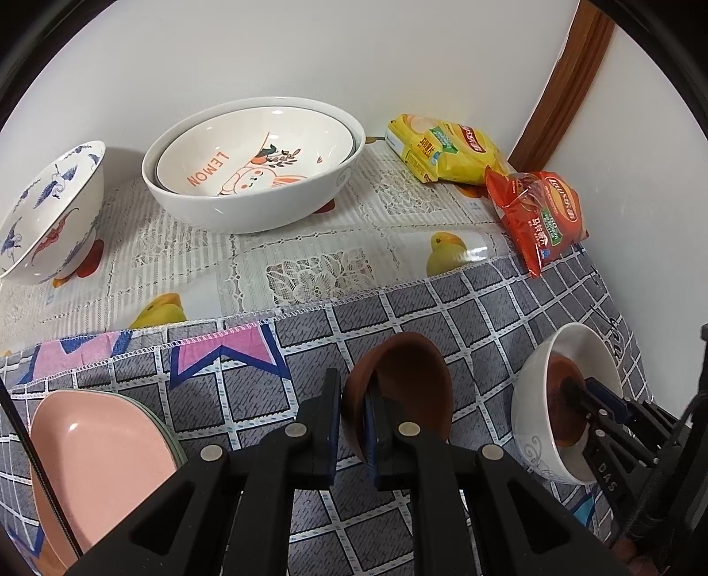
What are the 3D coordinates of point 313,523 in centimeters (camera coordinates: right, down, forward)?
(-2.1, 12.7, 12.2)

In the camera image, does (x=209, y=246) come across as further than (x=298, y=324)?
Yes

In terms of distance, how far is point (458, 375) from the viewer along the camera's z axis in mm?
180

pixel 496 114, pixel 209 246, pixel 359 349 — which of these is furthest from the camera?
pixel 496 114

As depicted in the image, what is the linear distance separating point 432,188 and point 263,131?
0.204 metres

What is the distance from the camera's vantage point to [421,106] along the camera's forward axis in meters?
0.309

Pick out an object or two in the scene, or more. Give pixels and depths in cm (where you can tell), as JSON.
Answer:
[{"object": "large white bowl", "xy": [248, 208], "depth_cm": 15.6}, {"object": "table", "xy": [508, 310], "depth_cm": 21.6}, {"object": "yellow snack bag", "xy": [447, 150], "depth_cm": 25.1}, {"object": "blue-patterned bowl", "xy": [48, 208]}, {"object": "lace cloth", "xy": [309, 247]}]

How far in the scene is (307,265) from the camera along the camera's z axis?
0.199 metres

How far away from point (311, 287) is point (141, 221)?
196 mm

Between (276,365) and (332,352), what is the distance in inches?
1.45

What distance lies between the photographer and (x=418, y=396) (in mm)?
134

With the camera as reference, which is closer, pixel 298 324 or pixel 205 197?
pixel 205 197

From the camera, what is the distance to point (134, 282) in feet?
0.569

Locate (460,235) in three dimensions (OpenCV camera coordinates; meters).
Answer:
(0.109, -0.071, 0.245)

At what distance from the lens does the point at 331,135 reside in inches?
8.97

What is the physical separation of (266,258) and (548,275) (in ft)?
0.993

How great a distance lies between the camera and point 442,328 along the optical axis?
0.641 feet

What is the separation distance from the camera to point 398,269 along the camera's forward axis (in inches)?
8.37
